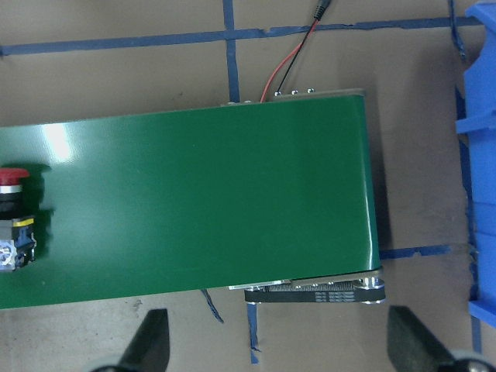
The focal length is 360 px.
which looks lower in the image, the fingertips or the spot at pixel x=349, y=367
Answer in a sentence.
In the image, the spot at pixel x=349, y=367 appears lower than the fingertips.
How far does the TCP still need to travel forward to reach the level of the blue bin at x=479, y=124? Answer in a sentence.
Along where the gripper points, the separation between its tips and the blue bin at x=479, y=124 is 7.5in.
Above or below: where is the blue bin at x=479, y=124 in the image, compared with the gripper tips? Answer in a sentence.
The blue bin at x=479, y=124 appears above the gripper tips in the image.
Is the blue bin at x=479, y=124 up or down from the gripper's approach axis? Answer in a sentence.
In gripper coordinates, pointing straight at the blue bin at x=479, y=124 requires the gripper to move up.
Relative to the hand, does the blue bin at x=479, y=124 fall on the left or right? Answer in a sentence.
From the hand's current position, the blue bin at x=479, y=124 is to the right.
